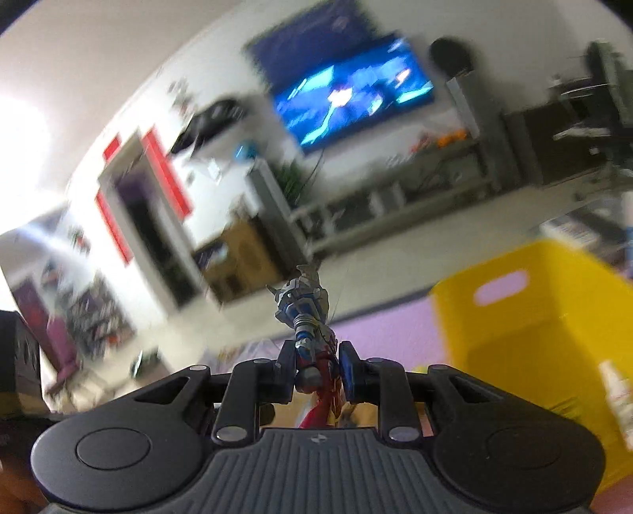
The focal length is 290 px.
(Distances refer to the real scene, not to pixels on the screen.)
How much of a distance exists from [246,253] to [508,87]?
107.05 inches

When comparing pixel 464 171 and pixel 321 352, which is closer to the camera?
pixel 321 352

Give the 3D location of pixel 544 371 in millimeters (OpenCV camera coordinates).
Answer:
(266, 112, 262)

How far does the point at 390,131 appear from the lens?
2.133 meters

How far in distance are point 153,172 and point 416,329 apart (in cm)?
373.5

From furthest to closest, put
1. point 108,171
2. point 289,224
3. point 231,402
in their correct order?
1. point 108,171
2. point 289,224
3. point 231,402

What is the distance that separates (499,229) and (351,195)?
48.97 inches

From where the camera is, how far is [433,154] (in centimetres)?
200.1

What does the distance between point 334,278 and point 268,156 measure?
126.6cm

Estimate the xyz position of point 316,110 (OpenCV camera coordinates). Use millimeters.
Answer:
(-39, -1366, 2150)

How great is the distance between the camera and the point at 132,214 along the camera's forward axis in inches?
133.09

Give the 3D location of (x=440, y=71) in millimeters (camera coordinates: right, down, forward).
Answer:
(954, -1643, 1788)

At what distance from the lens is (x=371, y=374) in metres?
0.095

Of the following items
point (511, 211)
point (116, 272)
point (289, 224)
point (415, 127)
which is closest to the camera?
point (511, 211)

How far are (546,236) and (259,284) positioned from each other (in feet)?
7.837

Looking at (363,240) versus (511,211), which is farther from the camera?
(363,240)

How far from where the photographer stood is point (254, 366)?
0.293ft

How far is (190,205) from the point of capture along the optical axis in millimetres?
2810

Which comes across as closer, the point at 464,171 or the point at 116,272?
the point at 464,171

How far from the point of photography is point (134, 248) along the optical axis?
3.343 m

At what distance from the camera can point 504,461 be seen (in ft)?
0.134

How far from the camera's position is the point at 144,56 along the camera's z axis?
6.476ft

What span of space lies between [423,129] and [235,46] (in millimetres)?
1867
